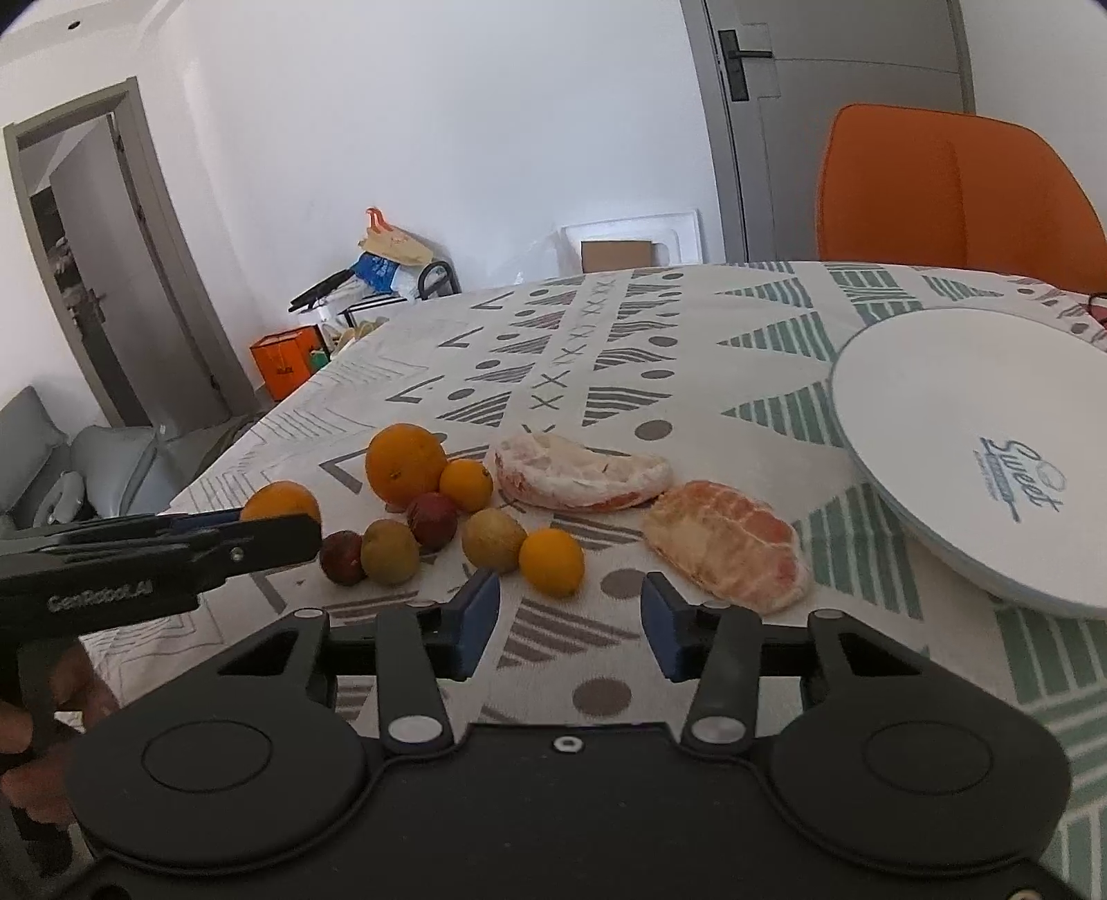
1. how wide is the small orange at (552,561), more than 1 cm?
Yes
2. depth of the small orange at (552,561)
0.184 m
